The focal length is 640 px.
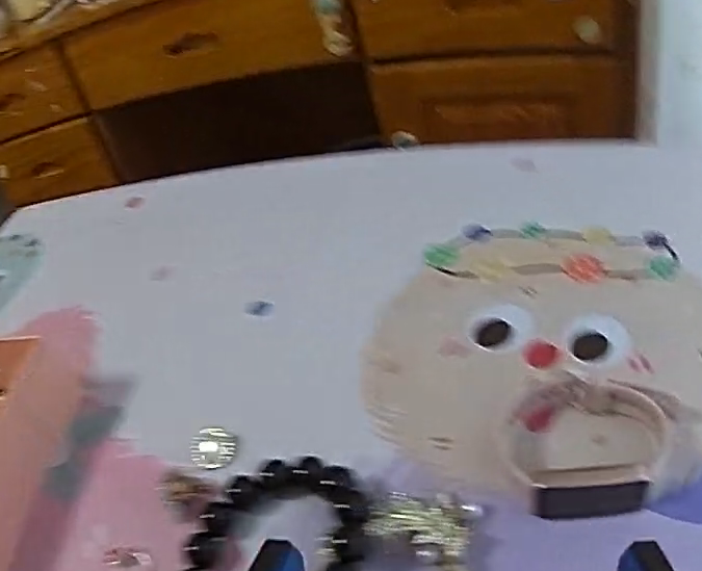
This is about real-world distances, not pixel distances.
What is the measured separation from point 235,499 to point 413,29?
0.690 metres

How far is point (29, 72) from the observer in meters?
0.973

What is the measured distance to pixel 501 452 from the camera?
243 millimetres

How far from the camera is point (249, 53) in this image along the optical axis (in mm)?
869

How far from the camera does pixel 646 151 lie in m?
0.366

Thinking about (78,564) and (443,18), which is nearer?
(78,564)

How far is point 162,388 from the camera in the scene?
324 millimetres

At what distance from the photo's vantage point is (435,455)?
0.251 meters

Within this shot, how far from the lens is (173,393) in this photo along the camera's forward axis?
31.9cm

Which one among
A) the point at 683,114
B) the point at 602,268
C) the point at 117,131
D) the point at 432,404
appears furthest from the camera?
the point at 117,131

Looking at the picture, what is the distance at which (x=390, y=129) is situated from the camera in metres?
0.903

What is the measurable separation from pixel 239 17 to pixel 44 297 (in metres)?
0.558

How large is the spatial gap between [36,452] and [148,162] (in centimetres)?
91.8

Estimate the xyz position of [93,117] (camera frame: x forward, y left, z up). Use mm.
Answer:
(1025, 454, 302)

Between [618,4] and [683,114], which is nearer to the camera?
[683,114]

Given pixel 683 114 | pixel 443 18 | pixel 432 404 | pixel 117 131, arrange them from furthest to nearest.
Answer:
pixel 117 131 > pixel 443 18 > pixel 683 114 > pixel 432 404

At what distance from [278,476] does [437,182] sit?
213 millimetres

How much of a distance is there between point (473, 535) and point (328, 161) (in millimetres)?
289

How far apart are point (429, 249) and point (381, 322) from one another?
0.186ft

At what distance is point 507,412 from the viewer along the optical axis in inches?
10.09

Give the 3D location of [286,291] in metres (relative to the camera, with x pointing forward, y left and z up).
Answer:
(0.350, 0.035, -0.003)

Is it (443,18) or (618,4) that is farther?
(443,18)

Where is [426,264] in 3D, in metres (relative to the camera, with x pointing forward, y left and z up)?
(0.336, -0.040, 0.011)
